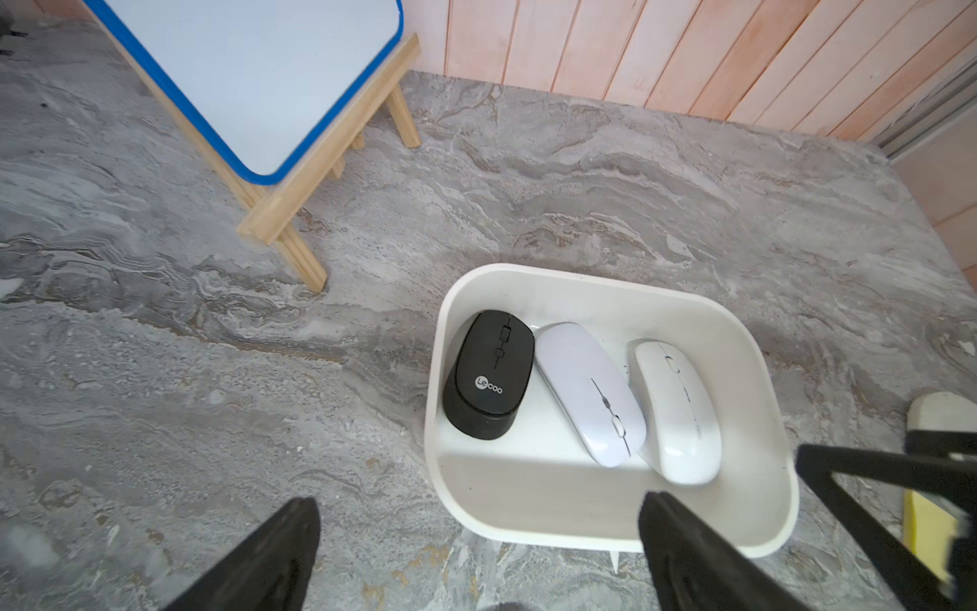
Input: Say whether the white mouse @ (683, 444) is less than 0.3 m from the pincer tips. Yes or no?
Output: Yes.
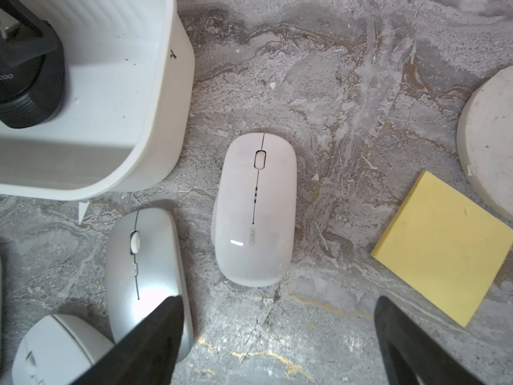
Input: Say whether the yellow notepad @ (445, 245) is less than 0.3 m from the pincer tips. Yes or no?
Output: Yes.
